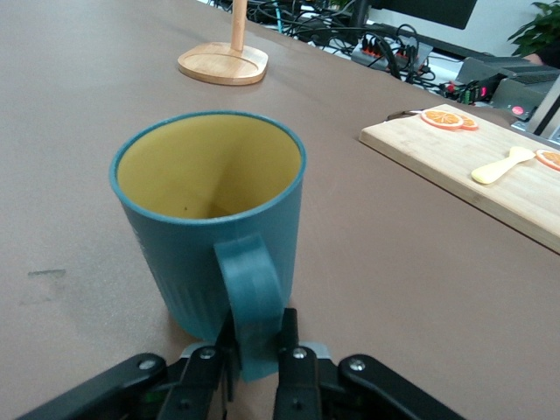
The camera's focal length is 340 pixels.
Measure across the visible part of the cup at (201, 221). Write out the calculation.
Real size ≈ 10.7 cm
Opposite edges: (189, 334), (214, 111)
Size in pixels = √((214 - 189)² + (334 - 111)²) = 224 px
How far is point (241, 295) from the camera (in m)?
0.111
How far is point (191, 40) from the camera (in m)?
0.678
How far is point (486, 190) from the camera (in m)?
0.347
